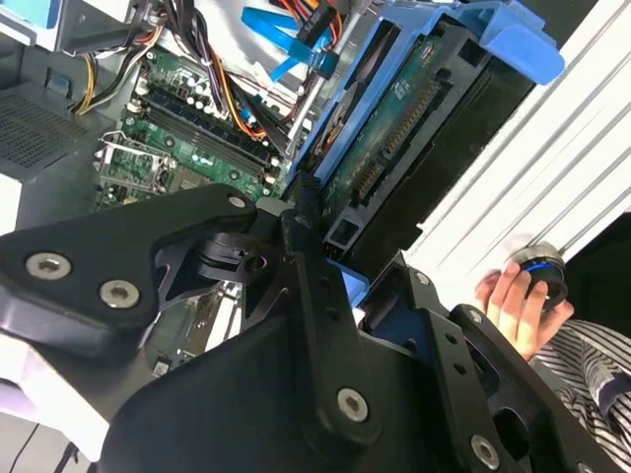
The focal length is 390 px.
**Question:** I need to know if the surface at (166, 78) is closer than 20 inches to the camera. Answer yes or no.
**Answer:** yes

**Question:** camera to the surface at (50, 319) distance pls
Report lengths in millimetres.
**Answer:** 62 millimetres

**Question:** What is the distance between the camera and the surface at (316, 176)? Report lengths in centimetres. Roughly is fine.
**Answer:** 16 centimetres

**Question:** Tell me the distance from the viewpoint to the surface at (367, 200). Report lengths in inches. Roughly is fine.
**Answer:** 5 inches

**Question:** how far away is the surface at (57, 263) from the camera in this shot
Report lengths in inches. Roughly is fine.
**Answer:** 3 inches

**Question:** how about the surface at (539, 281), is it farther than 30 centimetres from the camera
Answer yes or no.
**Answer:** yes

